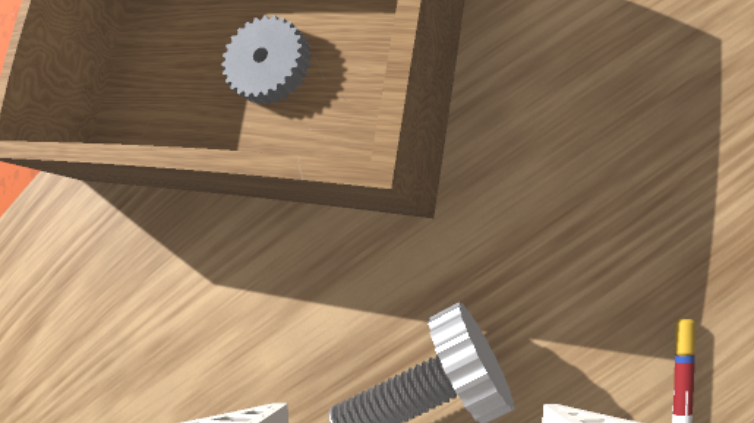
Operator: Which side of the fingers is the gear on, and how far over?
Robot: Left by 5.5 centimetres.
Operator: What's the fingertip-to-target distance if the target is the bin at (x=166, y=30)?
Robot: Approx. 20.1 centimetres.
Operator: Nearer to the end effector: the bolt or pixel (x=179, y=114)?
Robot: The bolt.
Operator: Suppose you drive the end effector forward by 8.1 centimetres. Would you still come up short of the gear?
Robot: No.
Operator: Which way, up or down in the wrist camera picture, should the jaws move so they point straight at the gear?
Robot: Up.
